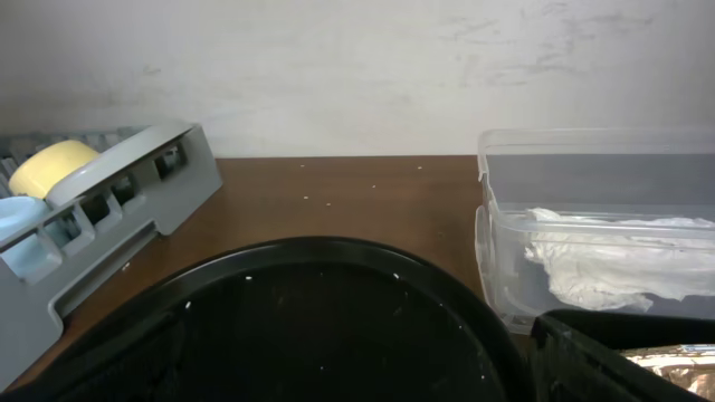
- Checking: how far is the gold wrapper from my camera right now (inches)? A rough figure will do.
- About 9 in
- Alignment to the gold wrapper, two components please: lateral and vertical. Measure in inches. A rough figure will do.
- Right 8 in, then down 4 in
